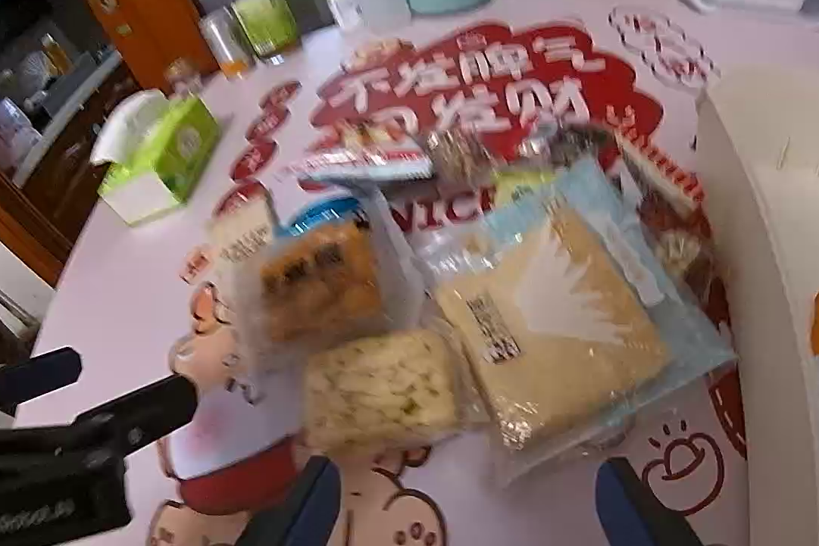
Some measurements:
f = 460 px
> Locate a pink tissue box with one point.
I can't find the pink tissue box in this picture.
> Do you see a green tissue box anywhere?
yes
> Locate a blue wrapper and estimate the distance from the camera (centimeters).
(556, 320), 22 centimeters
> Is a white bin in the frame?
yes
